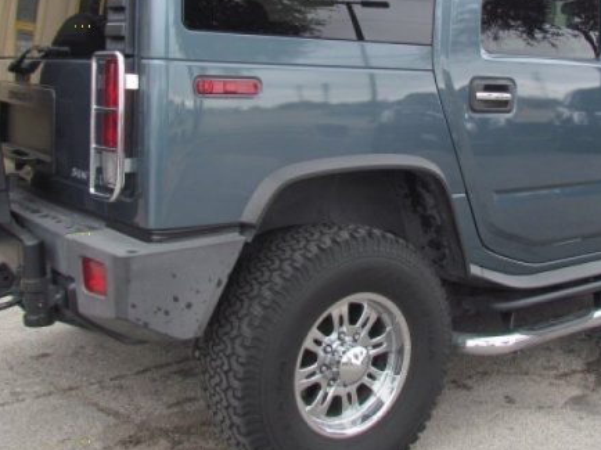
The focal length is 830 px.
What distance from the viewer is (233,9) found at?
2721 millimetres

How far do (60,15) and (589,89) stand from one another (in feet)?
7.53

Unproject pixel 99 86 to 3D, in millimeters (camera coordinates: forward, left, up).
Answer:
(2664, 642, 444)

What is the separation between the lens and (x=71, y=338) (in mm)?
4612

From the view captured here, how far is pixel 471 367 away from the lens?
4.23 meters

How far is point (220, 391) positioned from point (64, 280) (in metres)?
0.65

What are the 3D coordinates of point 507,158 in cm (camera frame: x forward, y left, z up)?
(336, -85, 27)

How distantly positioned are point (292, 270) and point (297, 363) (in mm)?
320

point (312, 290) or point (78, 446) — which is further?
point (78, 446)

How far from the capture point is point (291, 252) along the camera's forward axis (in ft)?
9.40

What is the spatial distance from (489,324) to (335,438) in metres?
1.46

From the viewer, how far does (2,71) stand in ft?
12.4

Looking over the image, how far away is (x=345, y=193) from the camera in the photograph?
129 inches

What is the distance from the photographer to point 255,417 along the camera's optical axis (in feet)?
9.09

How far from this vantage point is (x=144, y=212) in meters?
2.64

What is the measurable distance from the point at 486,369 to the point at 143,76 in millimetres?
2486

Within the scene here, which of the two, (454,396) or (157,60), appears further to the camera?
(454,396)

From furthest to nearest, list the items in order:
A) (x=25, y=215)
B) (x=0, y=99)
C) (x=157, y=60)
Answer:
1. (x=0, y=99)
2. (x=25, y=215)
3. (x=157, y=60)

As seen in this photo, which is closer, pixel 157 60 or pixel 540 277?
pixel 157 60

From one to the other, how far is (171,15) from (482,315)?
8.03 feet

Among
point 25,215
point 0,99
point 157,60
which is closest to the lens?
point 157,60

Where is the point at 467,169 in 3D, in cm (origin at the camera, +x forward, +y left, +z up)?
(324, -66, 22)

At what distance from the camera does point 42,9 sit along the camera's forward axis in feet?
11.4
